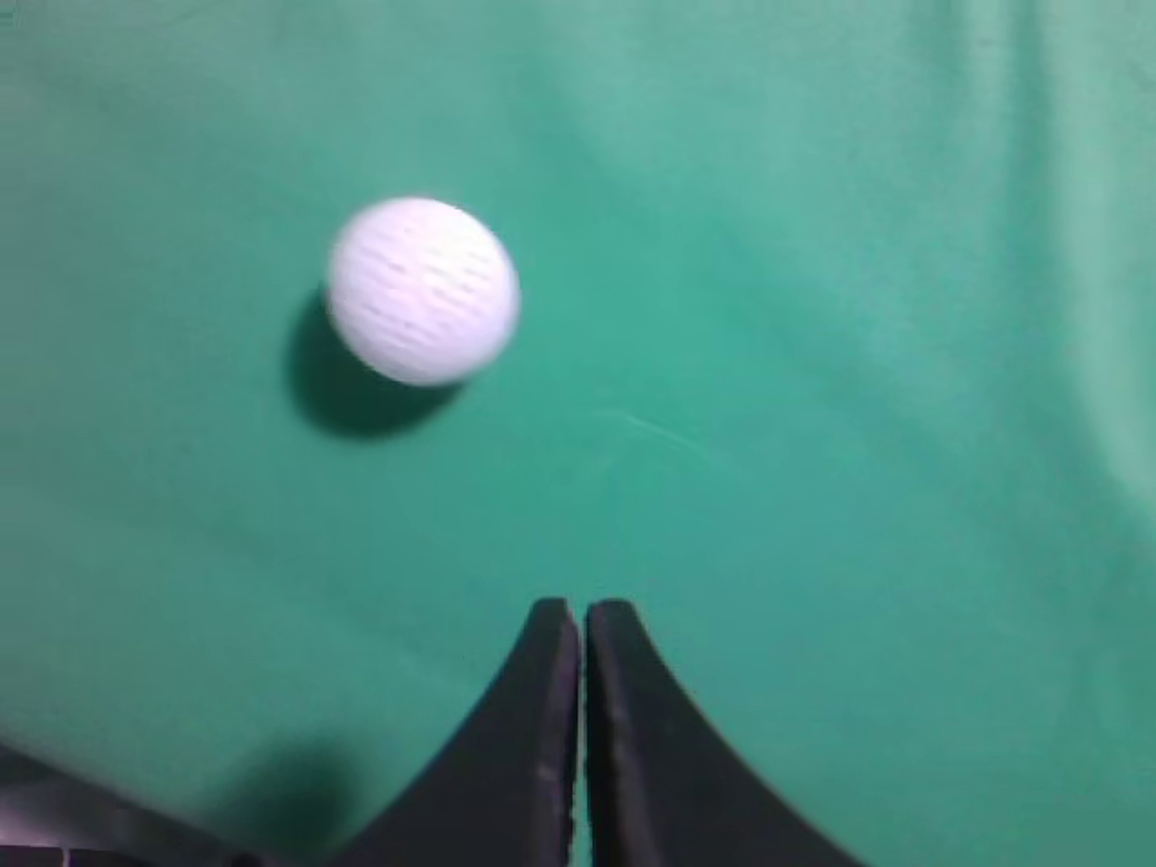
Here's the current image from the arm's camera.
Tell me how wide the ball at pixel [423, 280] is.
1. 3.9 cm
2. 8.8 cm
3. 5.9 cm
1. 3.9 cm
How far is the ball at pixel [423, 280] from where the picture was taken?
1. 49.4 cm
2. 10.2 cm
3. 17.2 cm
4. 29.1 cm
3. 17.2 cm
